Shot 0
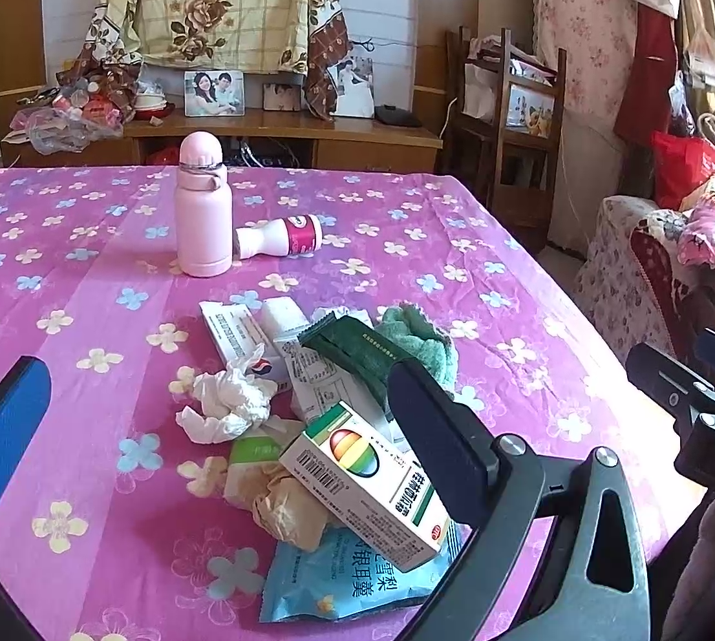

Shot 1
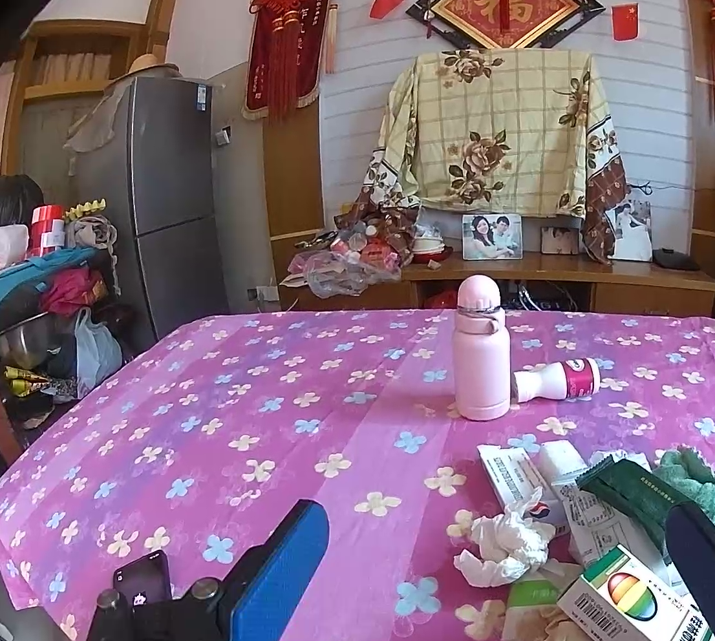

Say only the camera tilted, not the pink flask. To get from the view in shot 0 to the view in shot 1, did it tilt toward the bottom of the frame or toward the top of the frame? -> Toward the top of the frame
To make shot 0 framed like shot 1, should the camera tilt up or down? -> Up
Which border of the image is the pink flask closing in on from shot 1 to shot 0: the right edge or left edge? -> Left edge
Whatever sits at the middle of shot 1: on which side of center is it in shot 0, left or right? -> Left
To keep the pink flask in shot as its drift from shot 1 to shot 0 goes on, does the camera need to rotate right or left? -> Left
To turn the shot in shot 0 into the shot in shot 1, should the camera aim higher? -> Yes
